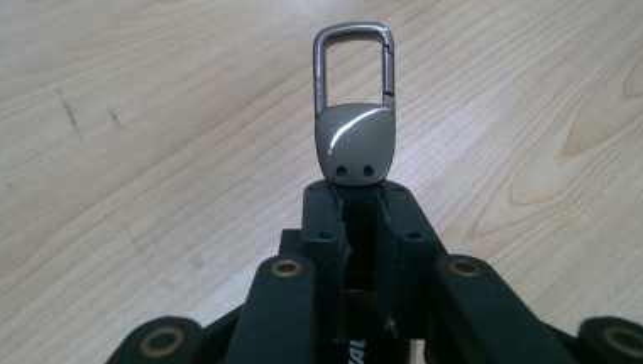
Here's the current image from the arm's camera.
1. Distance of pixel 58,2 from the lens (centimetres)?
Roughly 24.2 centimeters
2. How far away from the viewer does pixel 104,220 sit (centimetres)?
Roughly 18.6 centimeters
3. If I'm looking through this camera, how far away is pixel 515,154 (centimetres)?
Roughly 19.7 centimeters
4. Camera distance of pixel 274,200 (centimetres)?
Roughly 18.9 centimeters
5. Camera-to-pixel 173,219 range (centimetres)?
Roughly 18.5 centimeters
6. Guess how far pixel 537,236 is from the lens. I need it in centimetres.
Roughly 18.0 centimeters
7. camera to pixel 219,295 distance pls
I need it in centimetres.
Roughly 17.1 centimeters
